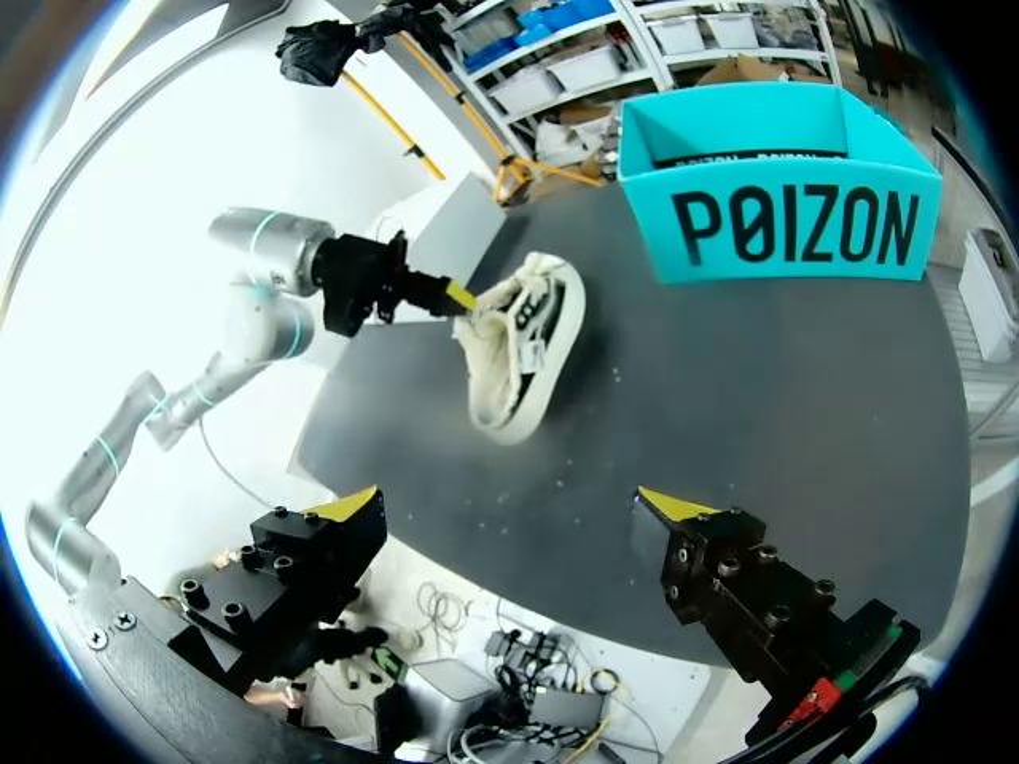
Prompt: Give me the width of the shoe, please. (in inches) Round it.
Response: Around 5 in, I'd say.

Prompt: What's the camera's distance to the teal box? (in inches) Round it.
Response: Around 8 in.

